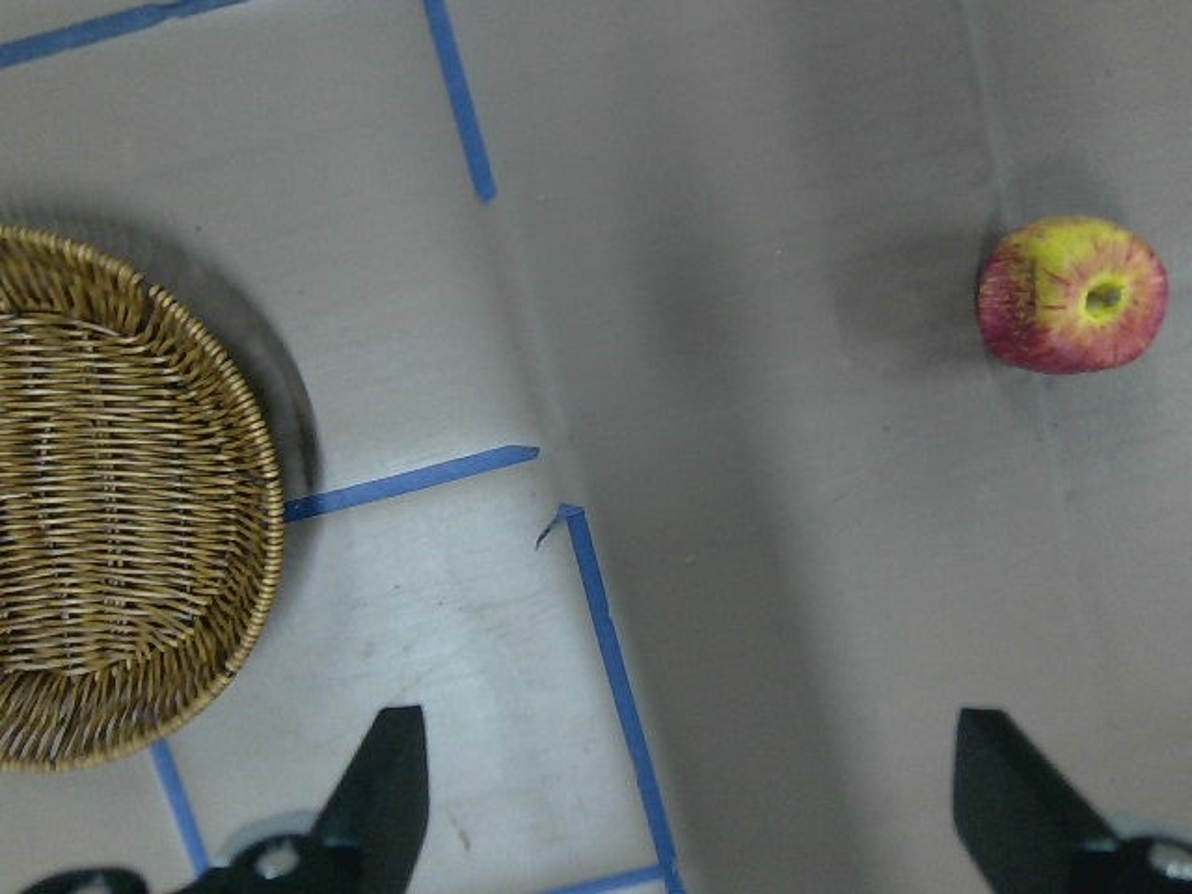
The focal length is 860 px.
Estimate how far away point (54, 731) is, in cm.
41.0
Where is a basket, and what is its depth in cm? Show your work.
Pixel: (138, 460)
Opposite edges: (141, 274), (141, 745)
Span in pixels = 745 − 274 = 471 px
Real span ≈ 21.4 cm
Distance = focal length × real span / span in pixels = 860 × 21.4 / 471 = 39.1 cm
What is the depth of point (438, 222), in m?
0.413
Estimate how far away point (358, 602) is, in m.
0.433
